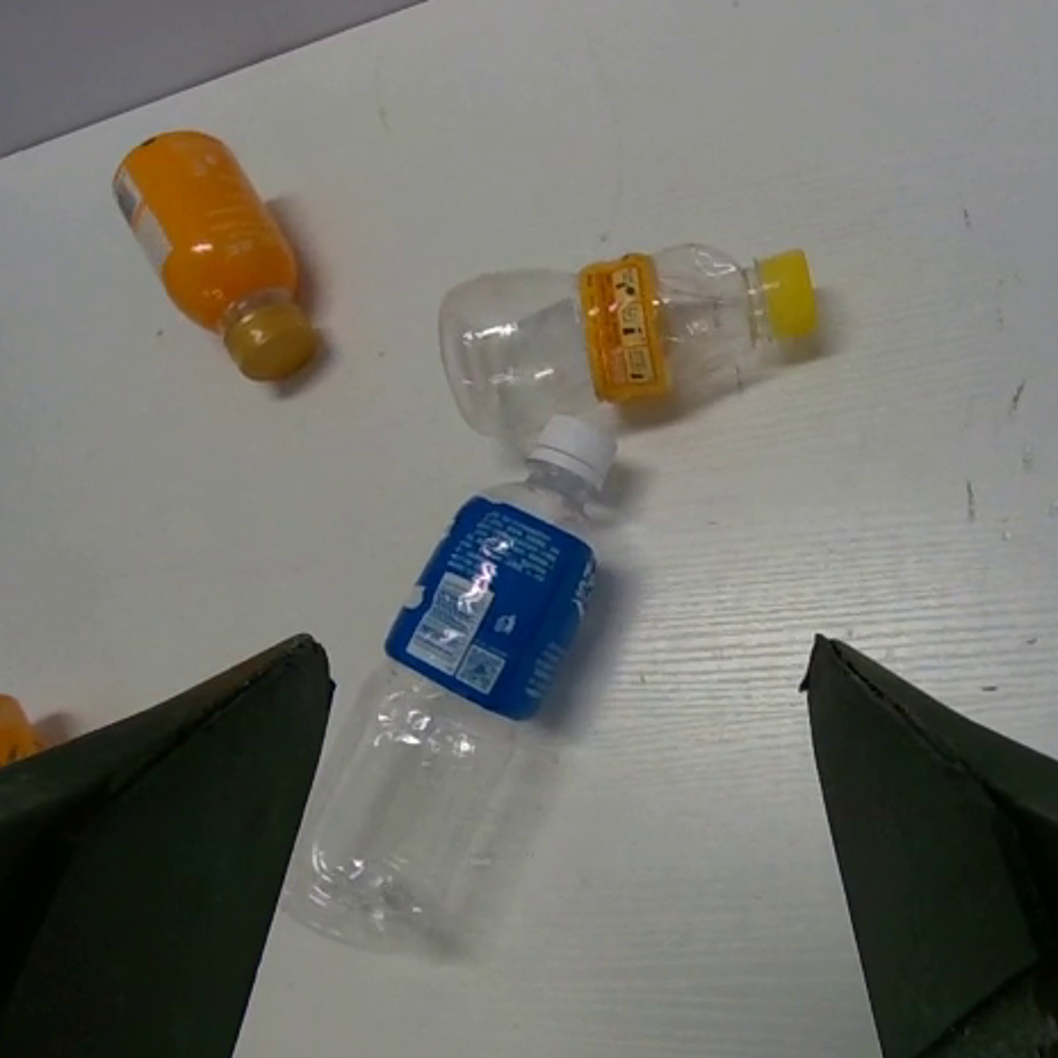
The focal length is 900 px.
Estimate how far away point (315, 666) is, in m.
0.15
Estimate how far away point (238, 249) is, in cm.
42.3
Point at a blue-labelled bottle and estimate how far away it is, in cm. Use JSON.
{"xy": [484, 628], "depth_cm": 32.0}
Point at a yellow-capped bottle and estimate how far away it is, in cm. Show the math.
Location: (541, 343)
Edges: (446, 368), (816, 312)
Apparent size = √((816 − 446)² + (368 − 312)²) = 374 px
Real size ≈ 14.4 cm
Depth = focal length × real size ÷ apparent size = 900 × 14.4 ÷ 374 = 34.7 cm
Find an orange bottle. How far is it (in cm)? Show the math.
Location: (222, 256)
Edges: (151, 140), (291, 373)
Apparent size = √((291 − 151)² + (373 − 140)²) = 272 px
Real size ≈ 12.8 cm
Depth = focal length × real size ÷ apparent size = 900 × 12.8 ÷ 272 = 42.4 cm
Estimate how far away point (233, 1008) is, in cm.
11.4
